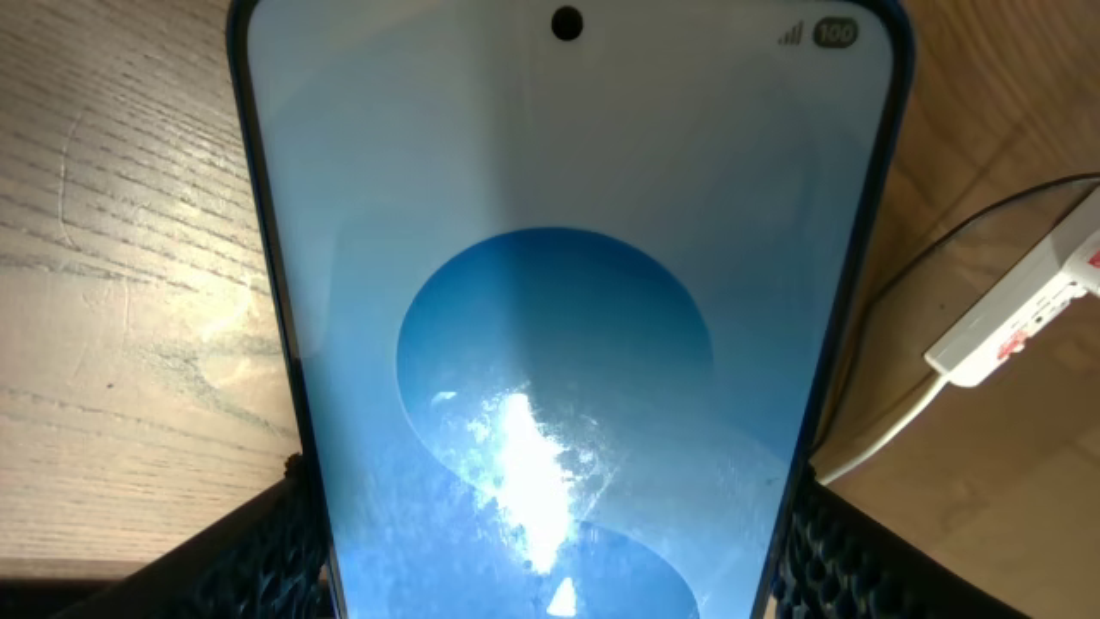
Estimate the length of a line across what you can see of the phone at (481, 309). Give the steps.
Physical size ≈ 7.8 cm
Edge pixels: (277, 309), (846, 309)
Apparent size = 846 − 277 = 569 px
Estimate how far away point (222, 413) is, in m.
0.258
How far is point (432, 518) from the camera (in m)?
0.088
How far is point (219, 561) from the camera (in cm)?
7.2
